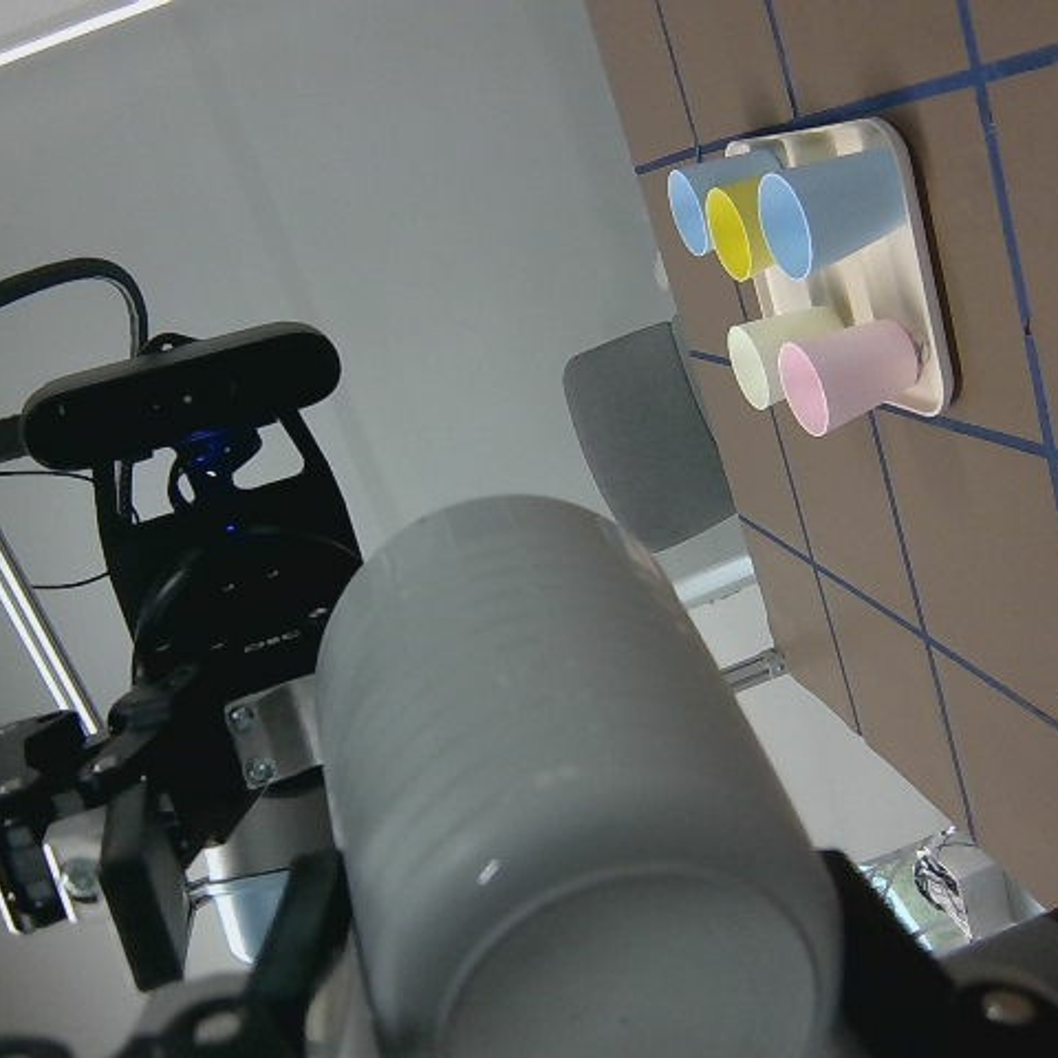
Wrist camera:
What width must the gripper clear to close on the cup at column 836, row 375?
6.3 cm
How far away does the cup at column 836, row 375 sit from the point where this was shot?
75.6 cm
